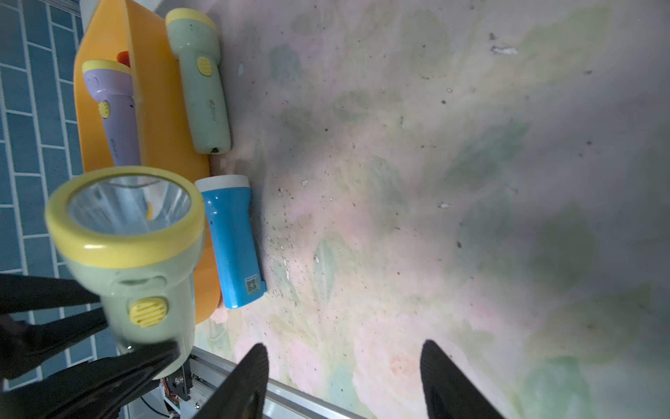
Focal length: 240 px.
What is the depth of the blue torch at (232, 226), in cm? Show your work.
Actual span ≈ 11.5 cm
Edge pixels: (220, 175), (251, 302)
Span in the image = √((251 − 220)² + (302 − 175)²) = 131 px
Depth = focal length × actual span / span in the image = 240 × 11.5 / 131 = 21.1 cm
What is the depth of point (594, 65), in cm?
10.4
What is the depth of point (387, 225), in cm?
16.5
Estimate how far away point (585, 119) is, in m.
0.11
